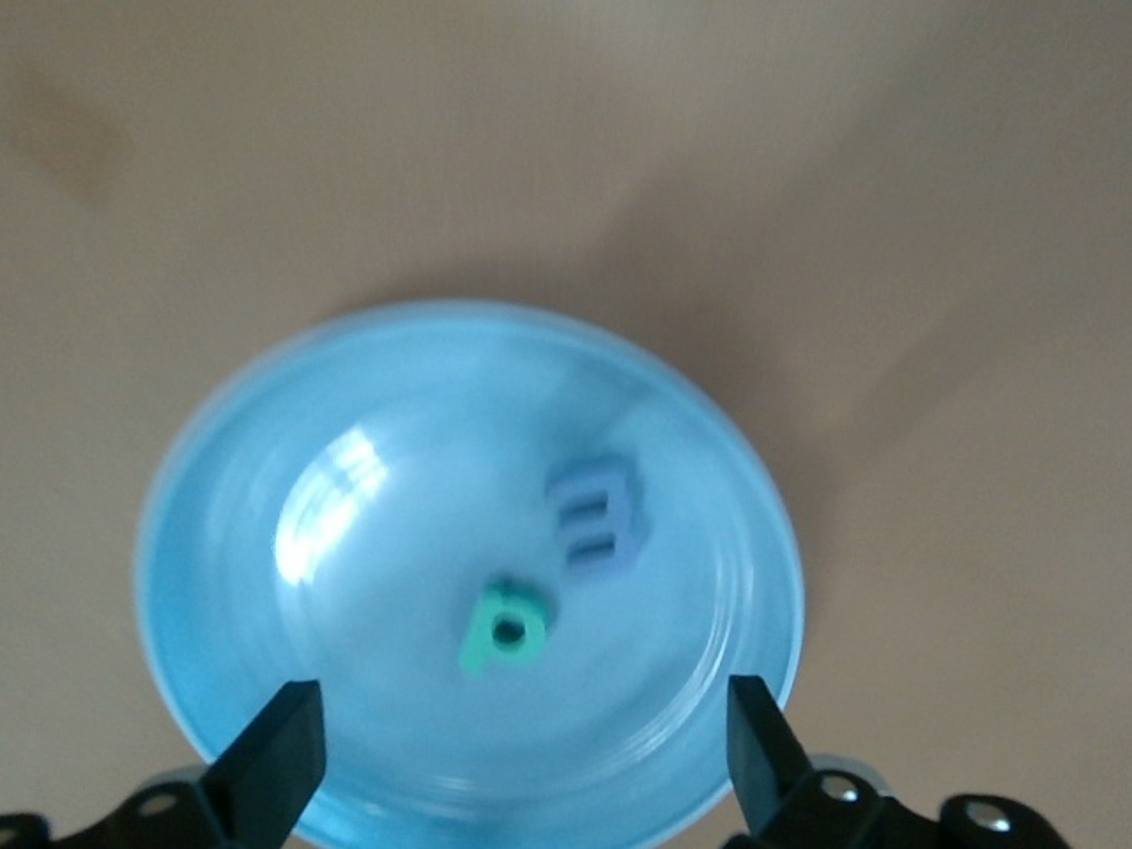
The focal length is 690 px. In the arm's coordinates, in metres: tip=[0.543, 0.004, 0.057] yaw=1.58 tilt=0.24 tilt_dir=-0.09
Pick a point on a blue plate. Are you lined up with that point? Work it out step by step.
Blue plate: at (469, 513)
Going straight down, the gripper lands at: (542, 571)
Error right in the image ~ -0.022 m
Error up in the image ~ 0.020 m
Image right, in the arm's axes = (cos(yaw), sin(yaw)) = (cos(1.58), sin(1.58)) = (-0.009, 1.000)
Image up, in the arm's axes = (-sin(yaw), cos(yaw)) = (-1.000, -0.009)
Move = error right * image right + error up * image up = -0.022 * (-0.009, 1.000) + 0.020 * (-1.000, -0.009) = (-0.020, -0.022) m
Target = tip + move = (0.543, 0.004) + (-0.020, -0.022) = (0.523, -0.018) m
Distance to move = sqrt((-0.020)**2 + (-0.022)**2) = 0.030 m
Lined up (within 0.02 m)? 0.030 >= 0.02, so no
